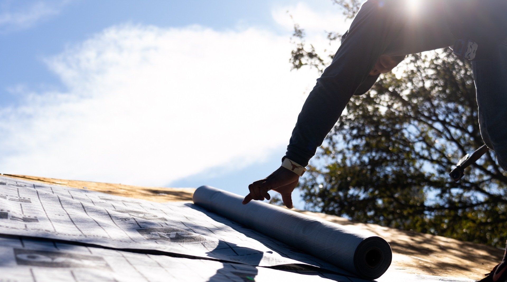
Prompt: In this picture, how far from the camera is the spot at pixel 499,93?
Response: 1.60 m

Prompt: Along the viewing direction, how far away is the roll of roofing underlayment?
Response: 1.80 m

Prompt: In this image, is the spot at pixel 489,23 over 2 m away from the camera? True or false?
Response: false

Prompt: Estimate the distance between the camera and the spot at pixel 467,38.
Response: 1.65 m

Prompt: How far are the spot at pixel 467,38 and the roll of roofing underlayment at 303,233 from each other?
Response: 0.76 m

